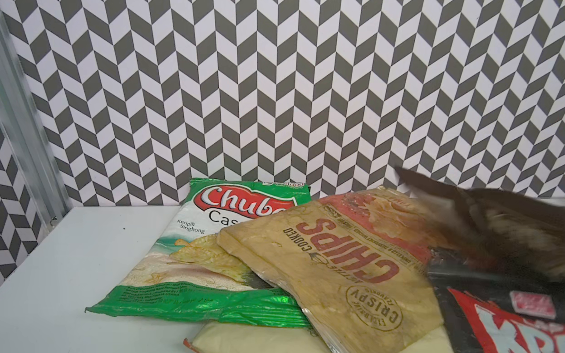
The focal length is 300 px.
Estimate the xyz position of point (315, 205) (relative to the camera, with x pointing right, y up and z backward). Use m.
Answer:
(0.041, -0.037, -0.397)

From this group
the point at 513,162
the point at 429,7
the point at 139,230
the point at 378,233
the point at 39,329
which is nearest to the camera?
the point at 39,329

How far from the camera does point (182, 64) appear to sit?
421 mm

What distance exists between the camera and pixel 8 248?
384 mm

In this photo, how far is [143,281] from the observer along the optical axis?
0.287 meters

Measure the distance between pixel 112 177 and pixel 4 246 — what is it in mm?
173

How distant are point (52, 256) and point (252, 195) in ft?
0.889

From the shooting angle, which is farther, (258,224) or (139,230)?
(139,230)

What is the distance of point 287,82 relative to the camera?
45.0 centimetres

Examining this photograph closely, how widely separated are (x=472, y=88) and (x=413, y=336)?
0.382 m

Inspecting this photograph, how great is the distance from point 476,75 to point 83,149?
0.580 m

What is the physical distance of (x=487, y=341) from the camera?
0.239m

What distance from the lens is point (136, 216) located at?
0.427 metres

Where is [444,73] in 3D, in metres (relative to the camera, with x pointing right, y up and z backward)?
(0.222, 0.130, -0.481)

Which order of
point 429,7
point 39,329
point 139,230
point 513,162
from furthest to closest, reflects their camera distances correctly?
1. point 513,162
2. point 429,7
3. point 139,230
4. point 39,329

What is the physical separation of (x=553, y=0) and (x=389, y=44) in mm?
205

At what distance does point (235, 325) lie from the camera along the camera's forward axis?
0.244 m

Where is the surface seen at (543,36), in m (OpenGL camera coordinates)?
(0.342, 0.170, -0.481)

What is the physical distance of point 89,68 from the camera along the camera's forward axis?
0.402 m

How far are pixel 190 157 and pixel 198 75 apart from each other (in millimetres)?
113

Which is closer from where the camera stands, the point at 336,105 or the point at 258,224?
the point at 258,224

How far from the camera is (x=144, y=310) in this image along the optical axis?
0.256 metres

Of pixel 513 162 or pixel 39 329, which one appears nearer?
pixel 39 329
